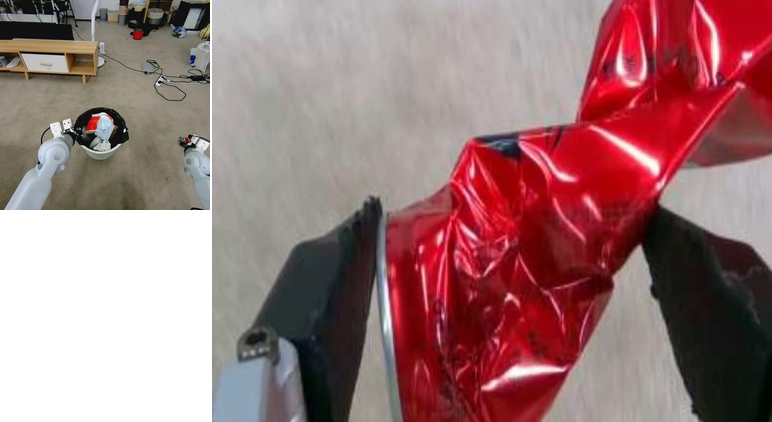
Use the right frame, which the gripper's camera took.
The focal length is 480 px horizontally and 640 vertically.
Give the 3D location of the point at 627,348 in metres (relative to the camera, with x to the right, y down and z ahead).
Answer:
(0.104, 0.079, 0.370)

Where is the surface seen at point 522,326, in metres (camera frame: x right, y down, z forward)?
(0.007, 0.021, 0.118)

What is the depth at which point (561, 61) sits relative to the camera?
0.510 meters

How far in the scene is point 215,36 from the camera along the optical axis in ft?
1.764

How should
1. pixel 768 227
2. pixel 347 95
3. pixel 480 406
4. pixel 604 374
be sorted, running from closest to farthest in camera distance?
1. pixel 480 406
2. pixel 604 374
3. pixel 768 227
4. pixel 347 95

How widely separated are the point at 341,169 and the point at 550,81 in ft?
0.715

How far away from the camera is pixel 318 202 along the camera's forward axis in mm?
433

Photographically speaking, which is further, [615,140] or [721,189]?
[721,189]

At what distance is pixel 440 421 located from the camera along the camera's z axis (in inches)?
4.55

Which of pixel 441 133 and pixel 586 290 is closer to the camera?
pixel 586 290

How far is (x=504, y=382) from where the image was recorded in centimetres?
11.6

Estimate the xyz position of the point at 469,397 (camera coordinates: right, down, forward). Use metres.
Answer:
(-0.006, 0.034, 0.115)

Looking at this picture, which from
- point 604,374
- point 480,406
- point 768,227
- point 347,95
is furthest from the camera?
point 347,95

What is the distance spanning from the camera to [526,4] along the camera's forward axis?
0.553 meters

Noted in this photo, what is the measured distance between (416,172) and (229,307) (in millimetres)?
181

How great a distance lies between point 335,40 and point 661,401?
16.69 inches

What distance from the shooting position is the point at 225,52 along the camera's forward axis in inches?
20.75

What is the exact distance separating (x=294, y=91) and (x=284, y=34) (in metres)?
0.073

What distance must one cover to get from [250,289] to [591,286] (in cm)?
35.7

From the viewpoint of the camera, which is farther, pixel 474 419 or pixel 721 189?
pixel 721 189

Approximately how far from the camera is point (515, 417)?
4.72 inches

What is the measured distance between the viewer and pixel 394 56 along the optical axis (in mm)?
519
